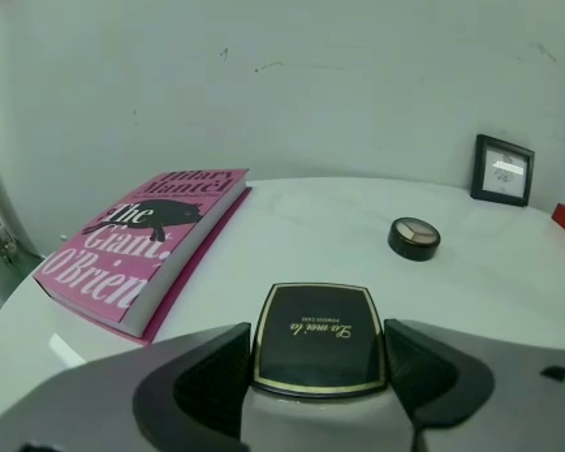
Looking through the camera, the point at (376, 362) is about 3.1 in away.
Looking through the camera, the point at (276, 373) is about 3.1 in away.
Looking through the camera, the point at (162, 308) is about 5.2 in away.
